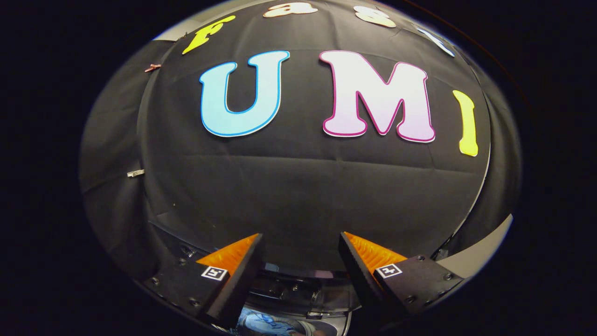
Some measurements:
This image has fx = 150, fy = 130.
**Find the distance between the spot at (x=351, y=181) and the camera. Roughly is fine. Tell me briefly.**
Somewhere near 39 centimetres.

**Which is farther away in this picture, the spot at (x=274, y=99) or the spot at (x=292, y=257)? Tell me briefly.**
The spot at (x=292, y=257).

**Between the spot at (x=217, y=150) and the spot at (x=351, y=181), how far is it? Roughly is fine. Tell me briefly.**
Straight line: 41 centimetres.

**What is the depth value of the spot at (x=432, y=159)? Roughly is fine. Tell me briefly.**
Close to 34 centimetres.

